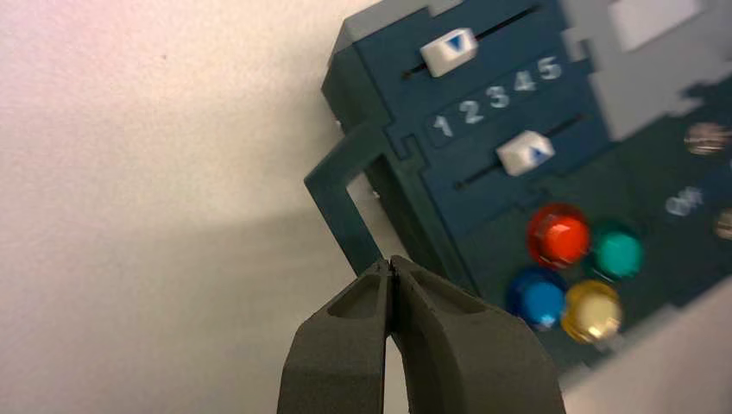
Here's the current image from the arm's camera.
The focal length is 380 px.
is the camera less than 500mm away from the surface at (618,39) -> yes
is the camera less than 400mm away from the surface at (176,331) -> yes
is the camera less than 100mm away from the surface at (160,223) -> no
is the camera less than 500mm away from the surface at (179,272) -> yes
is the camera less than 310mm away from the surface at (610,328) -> yes
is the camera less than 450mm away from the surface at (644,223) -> yes
